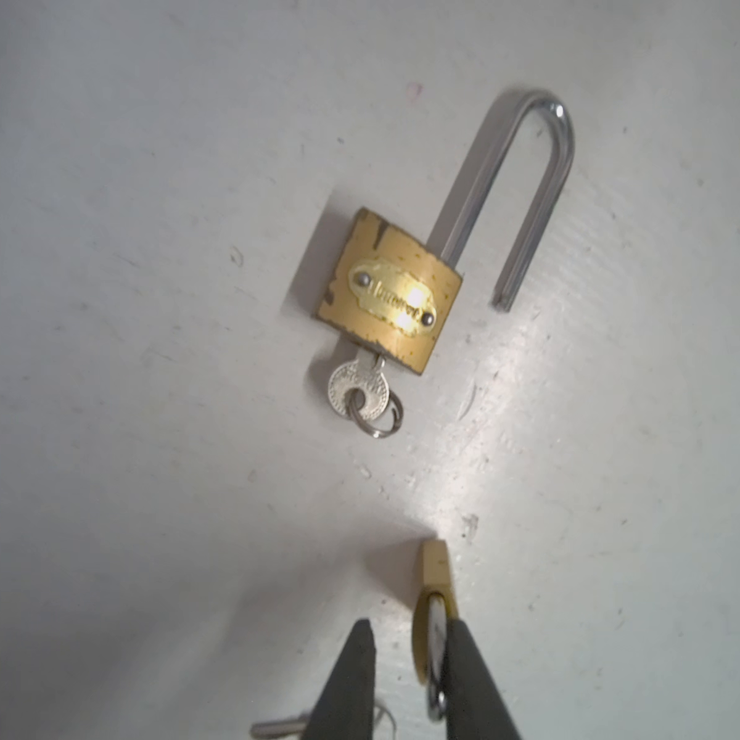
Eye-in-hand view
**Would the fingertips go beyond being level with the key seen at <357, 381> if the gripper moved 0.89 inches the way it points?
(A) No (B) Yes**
A

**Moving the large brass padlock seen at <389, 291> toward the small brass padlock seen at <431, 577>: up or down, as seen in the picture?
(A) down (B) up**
A

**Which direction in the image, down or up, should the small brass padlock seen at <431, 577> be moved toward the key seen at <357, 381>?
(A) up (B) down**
A

